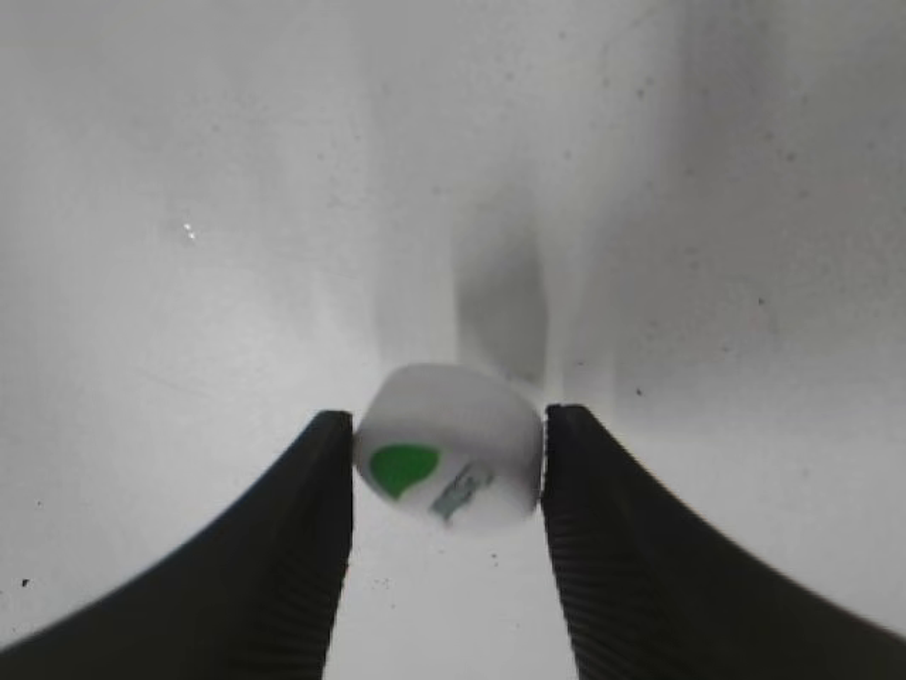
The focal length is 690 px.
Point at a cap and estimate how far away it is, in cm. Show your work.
Position in the image: (450, 461)
Opposite edges: (356, 440), (541, 455)
Size in pixels = sqrt((541 - 356)^2 + (455 - 440)^2) = 186 px
Actual size ≈ 2.9 cm
Depth = focal length * actual size / size in pixels = 690 * 2.9 / 186 = 10.8 cm
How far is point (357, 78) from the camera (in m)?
0.11
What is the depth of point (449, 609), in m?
0.16
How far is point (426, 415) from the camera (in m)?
0.11
